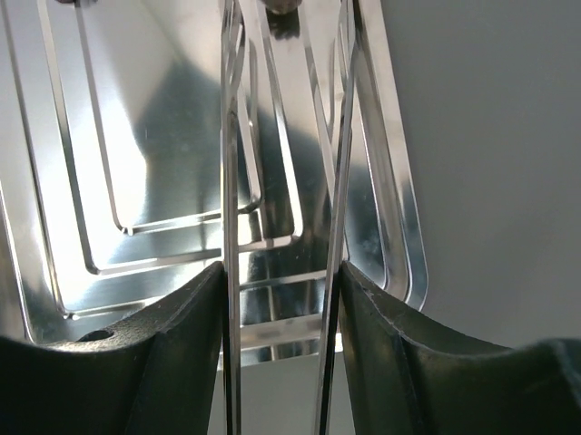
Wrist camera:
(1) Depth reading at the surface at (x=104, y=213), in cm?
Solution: Roughly 20.9 cm.
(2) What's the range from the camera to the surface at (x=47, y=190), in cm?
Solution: Roughly 20.9 cm.
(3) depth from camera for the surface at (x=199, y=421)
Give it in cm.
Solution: Roughly 9.8 cm.
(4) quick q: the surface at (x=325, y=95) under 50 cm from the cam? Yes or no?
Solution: Yes.
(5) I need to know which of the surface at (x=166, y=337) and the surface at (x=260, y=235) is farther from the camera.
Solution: The surface at (x=260, y=235).
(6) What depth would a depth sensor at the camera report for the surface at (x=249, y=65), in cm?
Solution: Roughly 20.6 cm.
